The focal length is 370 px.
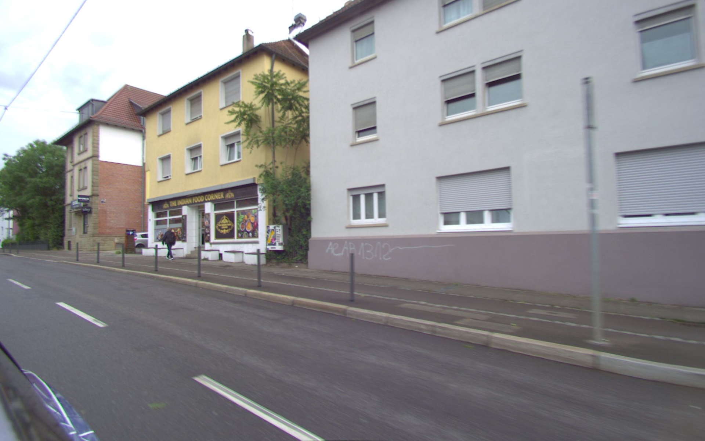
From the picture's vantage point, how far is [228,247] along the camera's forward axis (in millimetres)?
17877

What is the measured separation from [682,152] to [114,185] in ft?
120

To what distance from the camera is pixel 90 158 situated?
103 ft

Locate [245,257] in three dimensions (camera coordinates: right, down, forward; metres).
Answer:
(-4.70, 1.72, 16.99)

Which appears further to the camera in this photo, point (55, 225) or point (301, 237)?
point (55, 225)

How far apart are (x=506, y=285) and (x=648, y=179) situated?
3845 millimetres

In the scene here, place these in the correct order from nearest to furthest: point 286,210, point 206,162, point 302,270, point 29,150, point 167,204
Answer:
point 302,270, point 286,210, point 206,162, point 167,204, point 29,150

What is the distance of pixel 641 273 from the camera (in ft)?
25.7

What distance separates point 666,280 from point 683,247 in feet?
2.42

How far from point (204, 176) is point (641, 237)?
18125mm

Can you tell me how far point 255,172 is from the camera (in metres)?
16.5

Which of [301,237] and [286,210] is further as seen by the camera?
[286,210]

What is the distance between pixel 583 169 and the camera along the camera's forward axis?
28.5ft

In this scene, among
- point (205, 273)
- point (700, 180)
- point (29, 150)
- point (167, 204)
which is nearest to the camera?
point (700, 180)

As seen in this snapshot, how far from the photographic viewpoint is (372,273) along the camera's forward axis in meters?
12.3

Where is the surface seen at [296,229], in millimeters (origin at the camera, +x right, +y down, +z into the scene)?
(-2112, 421, 15309)

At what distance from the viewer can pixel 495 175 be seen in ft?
33.2

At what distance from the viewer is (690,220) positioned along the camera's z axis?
25.1 ft

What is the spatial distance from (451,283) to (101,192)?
104 feet

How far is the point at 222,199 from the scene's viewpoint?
60.4 ft

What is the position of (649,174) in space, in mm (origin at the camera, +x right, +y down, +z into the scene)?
(6641, -959, 8062)

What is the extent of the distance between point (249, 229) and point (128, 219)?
21.5 m

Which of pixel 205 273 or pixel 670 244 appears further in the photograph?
pixel 205 273
